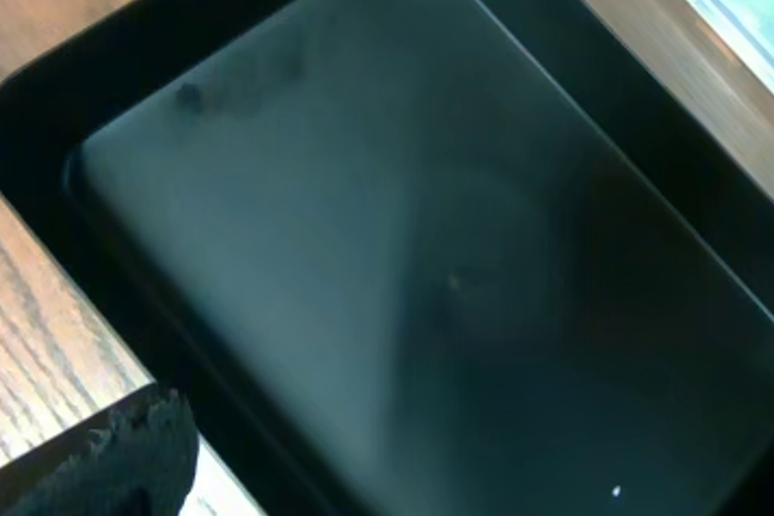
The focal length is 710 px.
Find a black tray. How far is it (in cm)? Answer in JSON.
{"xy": [397, 222], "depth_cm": 25.8}
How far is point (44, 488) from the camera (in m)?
0.068
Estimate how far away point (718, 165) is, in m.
0.253
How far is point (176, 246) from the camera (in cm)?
24.1
